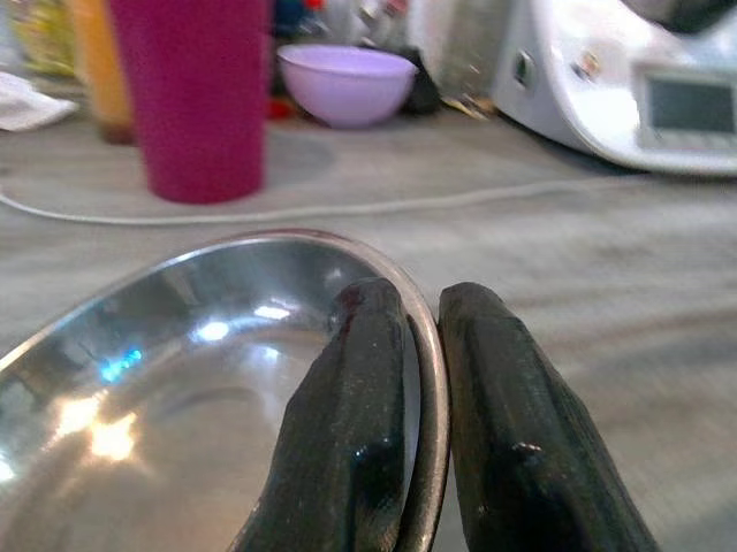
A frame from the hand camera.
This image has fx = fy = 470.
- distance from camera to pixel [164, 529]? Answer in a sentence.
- I'd say 13.0 centimetres.
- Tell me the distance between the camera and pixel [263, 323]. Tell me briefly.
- 17.0 centimetres, roughly.
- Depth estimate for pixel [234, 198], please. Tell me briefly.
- Roughly 32.1 centimetres.
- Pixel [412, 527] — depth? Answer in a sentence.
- The depth is 6.6 centimetres.
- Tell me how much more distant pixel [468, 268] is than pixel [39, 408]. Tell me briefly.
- Just about 13.1 centimetres.
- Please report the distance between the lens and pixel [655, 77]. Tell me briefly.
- Depth: 45.4 centimetres.
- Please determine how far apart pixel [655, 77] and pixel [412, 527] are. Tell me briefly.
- approx 52.0 centimetres
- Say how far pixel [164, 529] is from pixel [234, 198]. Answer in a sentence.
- I'd say 22.9 centimetres.
